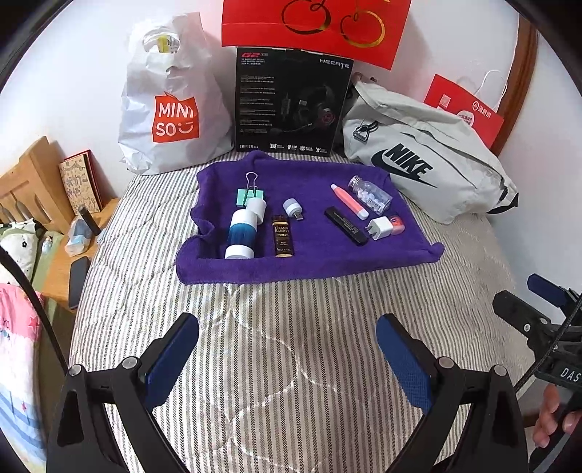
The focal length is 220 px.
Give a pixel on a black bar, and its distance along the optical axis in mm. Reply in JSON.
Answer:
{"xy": [345, 225], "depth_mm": 325}

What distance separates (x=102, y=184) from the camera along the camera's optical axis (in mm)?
527

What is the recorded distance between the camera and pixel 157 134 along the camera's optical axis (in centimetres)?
29.4

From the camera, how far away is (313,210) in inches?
13.80

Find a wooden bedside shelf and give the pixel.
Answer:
(59, 271)

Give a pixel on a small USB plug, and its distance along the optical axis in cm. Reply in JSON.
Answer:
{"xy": [293, 209], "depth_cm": 31.9}

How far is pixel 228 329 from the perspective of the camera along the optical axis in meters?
0.238

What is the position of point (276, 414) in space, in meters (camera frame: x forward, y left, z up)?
(0.188, 0.012, -0.169)

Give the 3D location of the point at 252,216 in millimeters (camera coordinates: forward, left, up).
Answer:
(288, 46, 48)

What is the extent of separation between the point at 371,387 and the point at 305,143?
0.447m

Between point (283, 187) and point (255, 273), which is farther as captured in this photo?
point (283, 187)

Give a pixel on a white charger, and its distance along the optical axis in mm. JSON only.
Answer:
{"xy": [380, 228], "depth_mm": 312}

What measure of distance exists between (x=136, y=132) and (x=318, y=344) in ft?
1.465

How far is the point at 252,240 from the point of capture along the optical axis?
270 mm

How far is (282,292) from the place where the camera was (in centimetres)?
27.2

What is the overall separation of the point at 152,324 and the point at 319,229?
266 millimetres

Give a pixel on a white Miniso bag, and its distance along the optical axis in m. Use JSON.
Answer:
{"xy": [167, 105], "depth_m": 0.260}

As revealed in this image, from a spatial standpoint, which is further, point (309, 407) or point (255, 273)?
point (255, 273)

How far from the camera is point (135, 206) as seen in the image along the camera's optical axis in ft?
1.078

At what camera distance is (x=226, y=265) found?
0.246 meters

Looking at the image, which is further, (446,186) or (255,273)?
(446,186)

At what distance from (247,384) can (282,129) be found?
433 mm

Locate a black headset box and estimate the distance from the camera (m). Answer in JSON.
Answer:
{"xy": [291, 105], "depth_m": 0.356}
